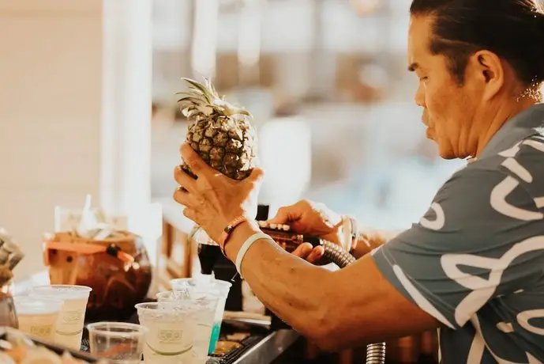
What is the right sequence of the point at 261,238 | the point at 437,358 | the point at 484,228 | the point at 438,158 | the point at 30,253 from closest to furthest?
the point at 484,228
the point at 261,238
the point at 437,358
the point at 30,253
the point at 438,158

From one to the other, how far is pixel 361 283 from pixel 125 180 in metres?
1.93

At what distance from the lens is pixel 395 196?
5480mm

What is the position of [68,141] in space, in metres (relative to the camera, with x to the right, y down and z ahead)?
(-0.81, -0.16, 3.07)

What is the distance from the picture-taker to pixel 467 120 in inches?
58.6

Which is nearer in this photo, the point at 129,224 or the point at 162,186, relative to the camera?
the point at 129,224

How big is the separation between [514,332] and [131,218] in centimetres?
152

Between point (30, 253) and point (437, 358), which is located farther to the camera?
point (30, 253)

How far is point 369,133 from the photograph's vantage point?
561 cm

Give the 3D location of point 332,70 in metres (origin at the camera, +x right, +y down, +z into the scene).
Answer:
(0.44, -0.80, 5.58)

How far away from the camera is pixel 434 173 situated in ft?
17.8

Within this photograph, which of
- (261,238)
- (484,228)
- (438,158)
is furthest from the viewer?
(438,158)

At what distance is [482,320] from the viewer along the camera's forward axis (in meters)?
1.39

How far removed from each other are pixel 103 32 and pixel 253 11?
106 inches

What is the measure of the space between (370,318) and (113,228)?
105 centimetres

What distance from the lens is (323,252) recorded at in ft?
5.90

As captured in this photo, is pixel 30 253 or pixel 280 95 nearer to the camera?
pixel 30 253

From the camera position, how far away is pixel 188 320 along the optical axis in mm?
1392

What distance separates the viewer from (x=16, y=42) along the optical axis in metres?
3.08

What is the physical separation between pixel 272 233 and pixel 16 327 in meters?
0.70

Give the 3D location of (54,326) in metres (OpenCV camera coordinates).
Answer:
(-0.40, 0.26, 1.42)

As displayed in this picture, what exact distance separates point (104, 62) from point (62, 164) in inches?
17.2

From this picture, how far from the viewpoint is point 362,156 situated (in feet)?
18.5
